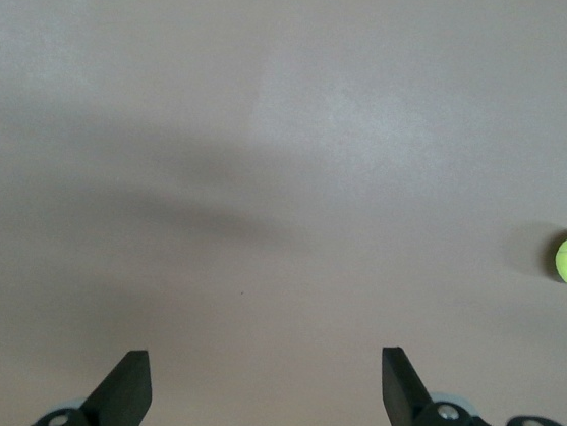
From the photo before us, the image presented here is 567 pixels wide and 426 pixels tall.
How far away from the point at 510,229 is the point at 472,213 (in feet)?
0.165

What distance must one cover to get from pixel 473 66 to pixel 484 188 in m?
0.135

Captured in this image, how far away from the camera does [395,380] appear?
0.418ft

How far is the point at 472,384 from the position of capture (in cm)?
49.5

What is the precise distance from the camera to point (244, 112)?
440 mm

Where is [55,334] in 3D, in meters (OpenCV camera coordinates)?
(-0.286, 0.153, 0.498)

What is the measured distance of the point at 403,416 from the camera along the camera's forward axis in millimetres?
120

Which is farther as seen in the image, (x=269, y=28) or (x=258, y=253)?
(x=258, y=253)

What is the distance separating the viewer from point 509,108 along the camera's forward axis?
430 millimetres

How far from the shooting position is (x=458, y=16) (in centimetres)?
41.4

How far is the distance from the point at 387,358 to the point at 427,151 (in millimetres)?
352

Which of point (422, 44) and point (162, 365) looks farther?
point (162, 365)

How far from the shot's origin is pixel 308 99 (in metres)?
0.435

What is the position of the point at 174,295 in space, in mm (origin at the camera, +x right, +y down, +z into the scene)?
(-133, 100, 483)

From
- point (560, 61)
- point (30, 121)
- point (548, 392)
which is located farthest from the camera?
point (548, 392)

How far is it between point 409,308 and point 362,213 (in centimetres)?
13.3

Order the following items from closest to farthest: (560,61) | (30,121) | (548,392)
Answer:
(560,61)
(30,121)
(548,392)

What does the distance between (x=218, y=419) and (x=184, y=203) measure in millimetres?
287

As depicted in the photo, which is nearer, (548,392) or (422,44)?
(422,44)

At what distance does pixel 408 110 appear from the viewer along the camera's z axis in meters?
0.434

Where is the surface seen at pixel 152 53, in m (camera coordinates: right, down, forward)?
(-0.144, -0.174, 0.431)

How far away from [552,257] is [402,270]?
7.07 inches

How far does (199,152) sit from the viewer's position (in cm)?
44.9
